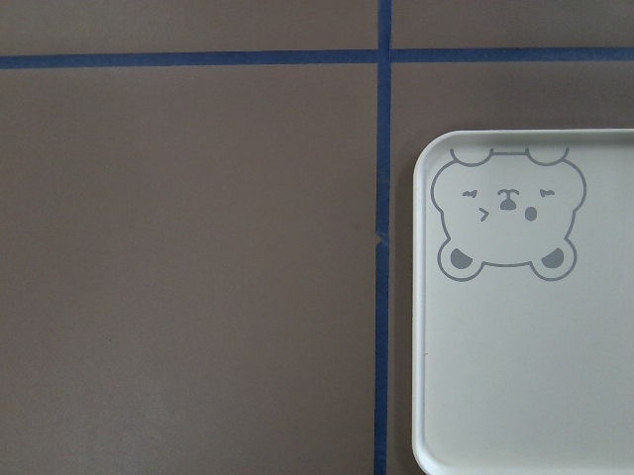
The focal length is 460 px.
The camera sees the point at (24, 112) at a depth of 359 mm.
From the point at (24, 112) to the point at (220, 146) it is 158 mm.
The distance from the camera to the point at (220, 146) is 353 mm.
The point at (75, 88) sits 356 mm from the camera.
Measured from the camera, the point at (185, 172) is 356 mm away.
